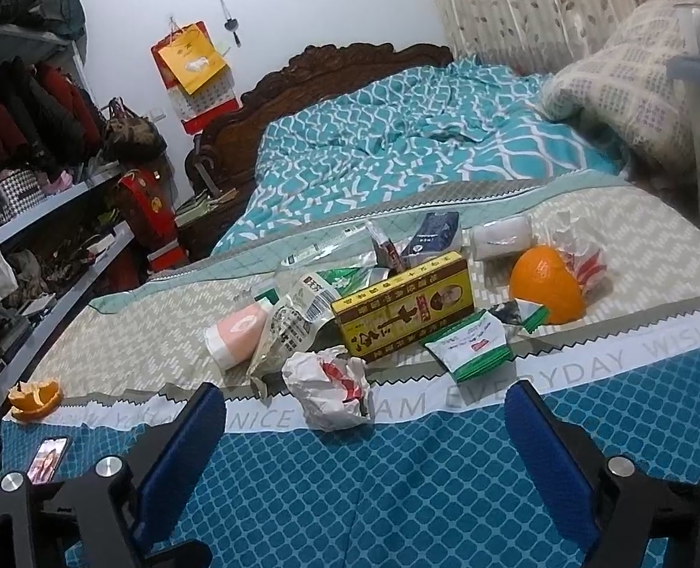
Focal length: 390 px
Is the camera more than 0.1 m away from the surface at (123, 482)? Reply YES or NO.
NO

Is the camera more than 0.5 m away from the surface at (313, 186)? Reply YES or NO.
YES

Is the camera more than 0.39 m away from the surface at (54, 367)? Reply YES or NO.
YES

